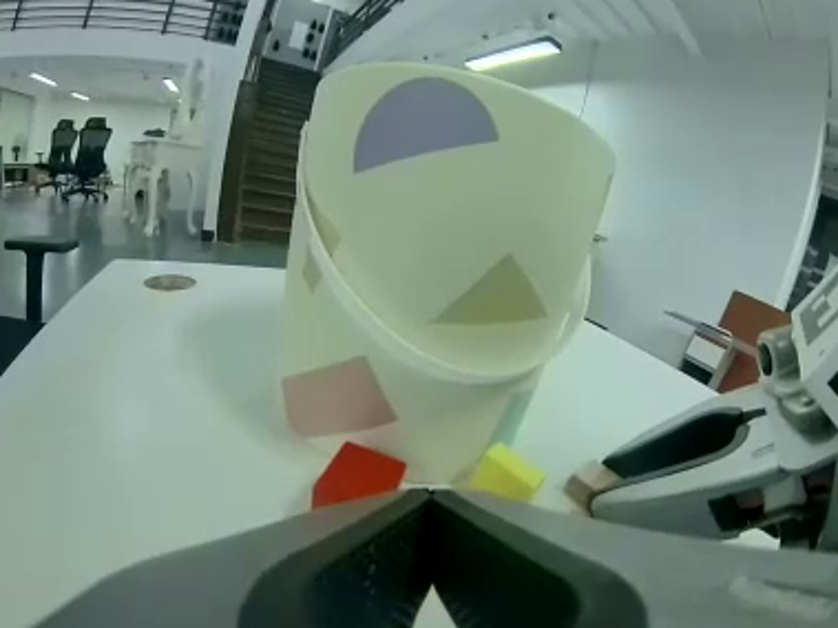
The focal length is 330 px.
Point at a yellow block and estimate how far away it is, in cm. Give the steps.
Pixel: (507, 467)
Opposite edges: (480, 461), (534, 496)
Apparent size = √((534 − 480)² + (496 − 461)²) = 64 px
Physical size ≈ 3.0 cm
Depth = focal length × physical size ÷ apparent size = 330 × 3.0 ÷ 64 = 15.5 cm
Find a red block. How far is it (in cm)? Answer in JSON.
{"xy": [357, 472], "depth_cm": 12.8}
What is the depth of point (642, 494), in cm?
13.6
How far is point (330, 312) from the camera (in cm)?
13.9
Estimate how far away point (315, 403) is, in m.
0.159
